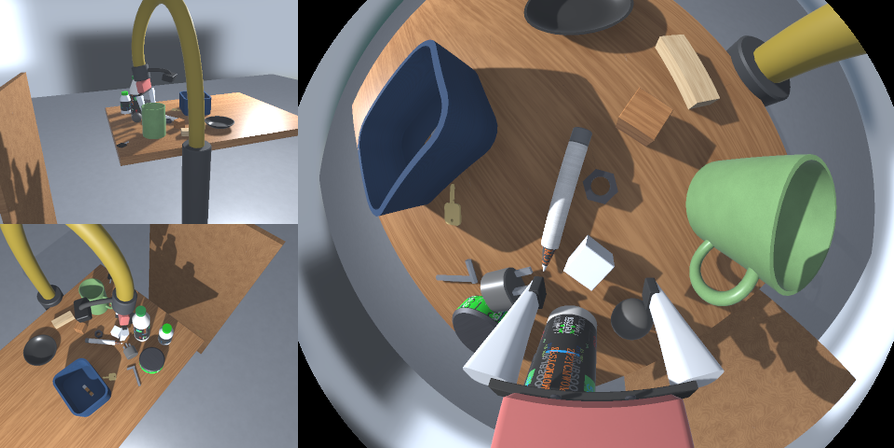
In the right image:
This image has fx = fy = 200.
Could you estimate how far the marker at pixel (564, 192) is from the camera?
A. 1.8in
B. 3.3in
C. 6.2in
C
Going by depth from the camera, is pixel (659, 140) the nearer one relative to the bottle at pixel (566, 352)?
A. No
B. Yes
A
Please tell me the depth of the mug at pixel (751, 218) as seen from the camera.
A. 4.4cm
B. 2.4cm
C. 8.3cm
C
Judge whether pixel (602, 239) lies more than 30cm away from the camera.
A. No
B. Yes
A
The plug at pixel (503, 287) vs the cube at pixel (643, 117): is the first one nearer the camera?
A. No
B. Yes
A
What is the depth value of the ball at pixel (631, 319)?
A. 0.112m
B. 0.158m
B
